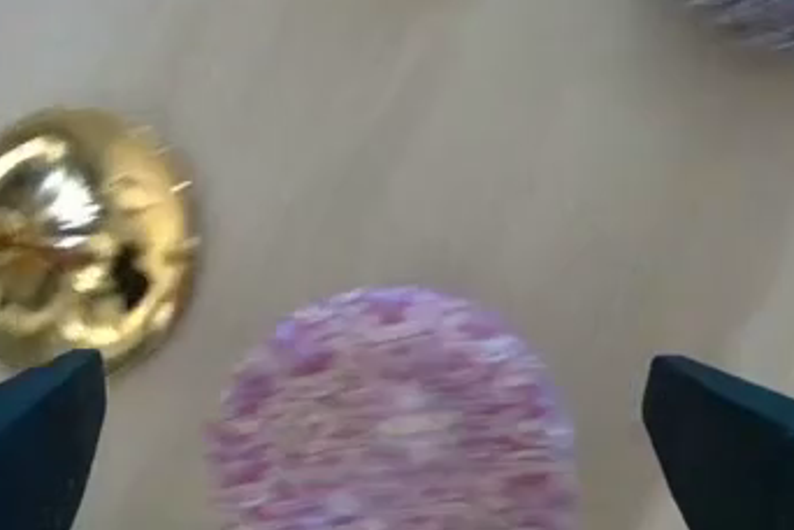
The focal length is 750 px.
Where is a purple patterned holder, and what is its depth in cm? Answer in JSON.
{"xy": [391, 435], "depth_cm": 12.1}
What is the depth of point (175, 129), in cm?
17.7
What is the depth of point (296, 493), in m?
0.125
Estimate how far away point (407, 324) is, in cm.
12.1
